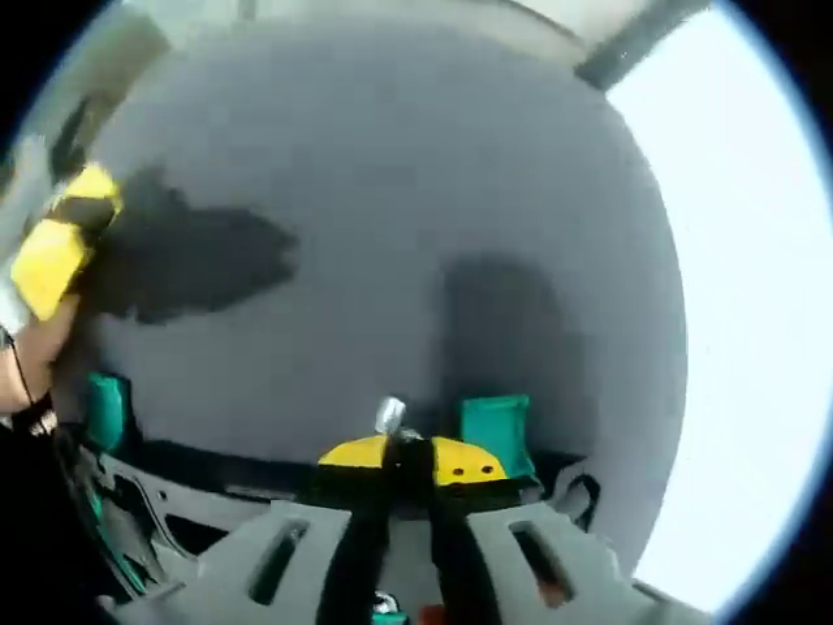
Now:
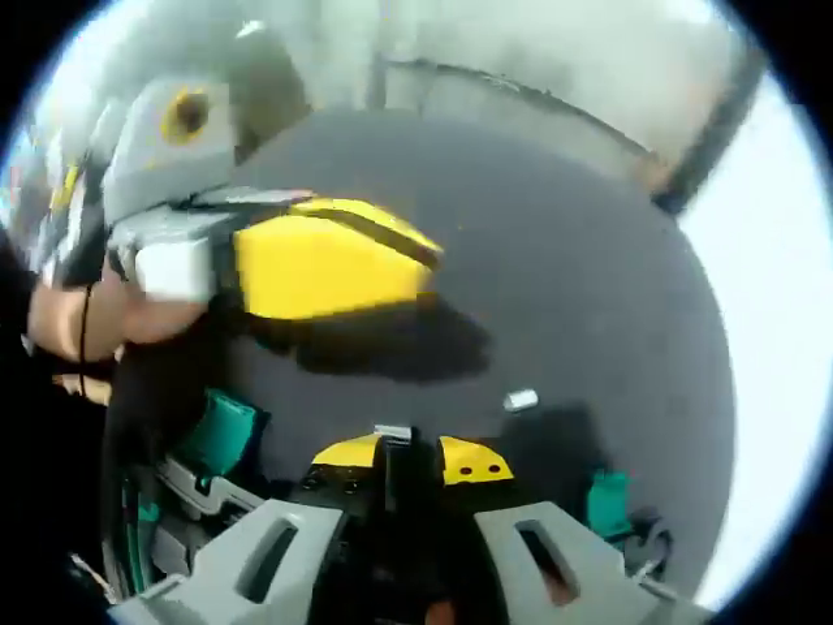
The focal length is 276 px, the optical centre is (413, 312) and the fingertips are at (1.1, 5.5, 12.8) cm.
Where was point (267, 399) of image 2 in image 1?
[123, 364]
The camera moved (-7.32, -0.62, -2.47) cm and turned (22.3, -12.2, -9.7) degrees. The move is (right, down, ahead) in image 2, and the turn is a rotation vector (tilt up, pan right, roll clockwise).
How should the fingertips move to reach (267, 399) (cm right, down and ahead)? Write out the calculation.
Match in image 1: (123, 364)
Lens distortion: too large to triangulate
Depth ≈ 13.7 cm
Right of the camera ≈ -8.4 cm
Down from the camera ≈ 5.0 cm
From the fingertips = (right, down, depth) − fingertips = (-8.4, 5.0, 13.7) − (1.1, 5.5, 12.8) = (-9.5, -0.5, 0.9) cm
Is that point where the fingertips would close? no
